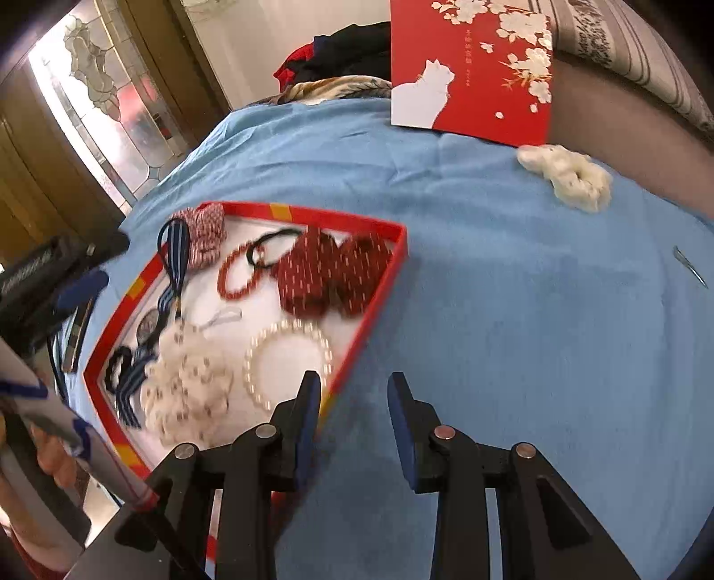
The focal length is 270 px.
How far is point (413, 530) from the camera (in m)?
0.114
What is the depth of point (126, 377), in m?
0.185
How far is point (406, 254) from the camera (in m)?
0.209
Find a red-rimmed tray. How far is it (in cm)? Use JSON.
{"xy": [383, 287], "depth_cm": 17.3}
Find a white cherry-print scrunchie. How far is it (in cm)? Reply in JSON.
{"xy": [188, 388], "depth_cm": 14.2}
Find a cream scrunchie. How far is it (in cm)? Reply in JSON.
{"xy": [567, 176], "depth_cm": 20.2}
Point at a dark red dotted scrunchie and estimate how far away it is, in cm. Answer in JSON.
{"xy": [330, 277], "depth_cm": 16.4}
